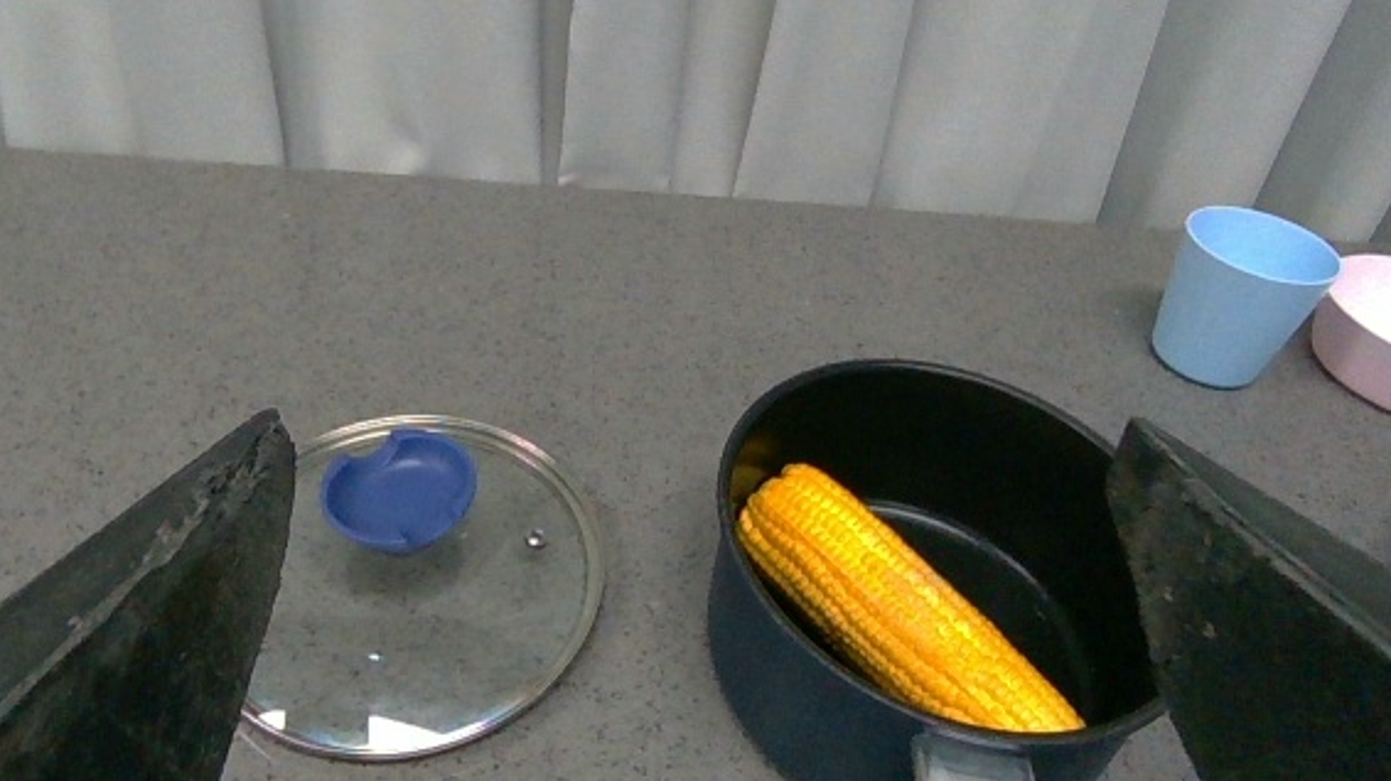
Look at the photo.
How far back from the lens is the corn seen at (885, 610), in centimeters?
35.1cm from the camera.

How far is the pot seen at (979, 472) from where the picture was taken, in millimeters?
It's 427mm away.

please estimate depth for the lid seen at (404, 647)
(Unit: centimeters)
The camera is 38.7cm from the lid seen at (404, 647).

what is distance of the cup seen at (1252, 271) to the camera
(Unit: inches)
Somewhere near 20.3in.

